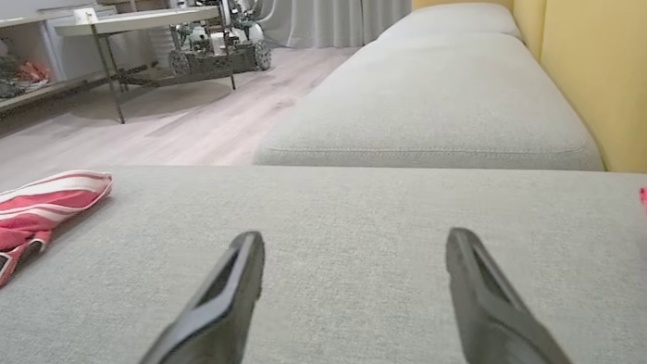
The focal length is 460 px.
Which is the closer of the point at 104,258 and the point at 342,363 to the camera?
the point at 342,363

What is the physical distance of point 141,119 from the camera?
2.28 meters

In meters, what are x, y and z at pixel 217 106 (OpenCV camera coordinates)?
(-0.530, -0.377, 2.349)

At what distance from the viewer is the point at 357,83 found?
0.96 metres

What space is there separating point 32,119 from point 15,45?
15.03 inches

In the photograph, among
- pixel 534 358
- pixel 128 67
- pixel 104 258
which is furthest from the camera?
pixel 128 67

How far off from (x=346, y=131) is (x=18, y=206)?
453mm

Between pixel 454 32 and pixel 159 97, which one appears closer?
pixel 454 32

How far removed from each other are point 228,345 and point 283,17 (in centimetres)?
399.7

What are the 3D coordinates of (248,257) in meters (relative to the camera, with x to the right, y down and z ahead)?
(-0.015, 0.016, 0.099)

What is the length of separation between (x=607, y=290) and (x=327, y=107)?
0.61 meters

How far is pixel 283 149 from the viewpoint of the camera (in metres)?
0.76

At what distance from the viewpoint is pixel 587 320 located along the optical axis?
0.891 feet

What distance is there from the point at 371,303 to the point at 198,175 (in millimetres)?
317

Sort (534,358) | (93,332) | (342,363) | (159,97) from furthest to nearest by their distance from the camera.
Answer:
1. (159,97)
2. (93,332)
3. (342,363)
4. (534,358)

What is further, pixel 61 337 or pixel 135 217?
pixel 135 217

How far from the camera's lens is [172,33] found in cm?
305.2

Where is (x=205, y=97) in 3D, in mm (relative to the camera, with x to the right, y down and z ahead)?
(-634, -455, 2525)

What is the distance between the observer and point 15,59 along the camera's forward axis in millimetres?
2372

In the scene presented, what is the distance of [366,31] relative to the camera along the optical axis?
363.8 cm

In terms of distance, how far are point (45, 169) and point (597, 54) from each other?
180.3cm

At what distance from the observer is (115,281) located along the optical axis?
0.37 metres

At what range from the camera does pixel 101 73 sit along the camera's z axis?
2695 millimetres
